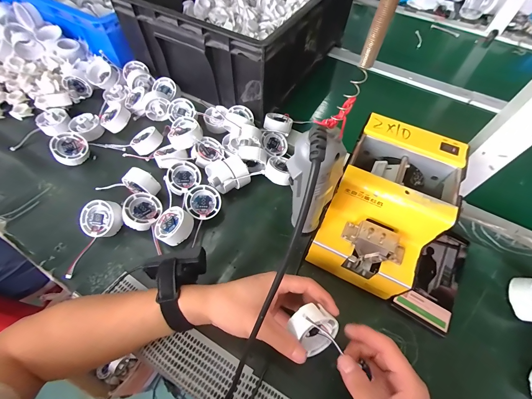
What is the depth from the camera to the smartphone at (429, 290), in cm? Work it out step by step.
Opposite edges: (465, 240), (416, 321)
Actual size parallel to the image plane: about 13.7 cm
Size in pixels = sqrt((465 - 416)^2 + (321 - 240)^2) = 95 px
Focal length: about 260 px
Distance = focal length * actual size / size in pixels = 260 * 13.7 / 95 = 37.5 cm
